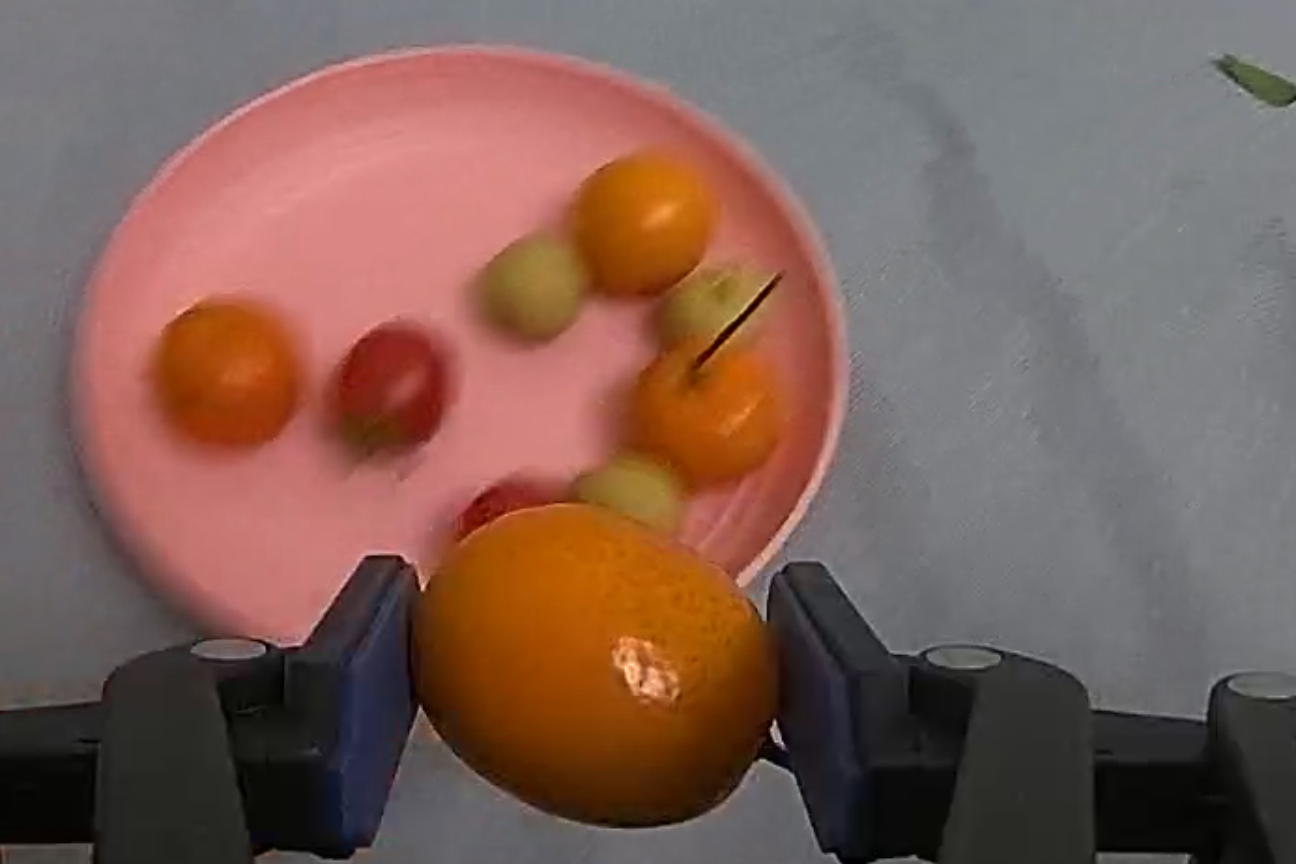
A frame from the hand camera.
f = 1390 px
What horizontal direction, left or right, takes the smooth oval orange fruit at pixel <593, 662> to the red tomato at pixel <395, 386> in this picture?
Left.
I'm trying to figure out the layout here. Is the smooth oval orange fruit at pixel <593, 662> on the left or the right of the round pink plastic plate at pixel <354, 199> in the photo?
Right.
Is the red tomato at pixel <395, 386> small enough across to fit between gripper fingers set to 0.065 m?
Yep.
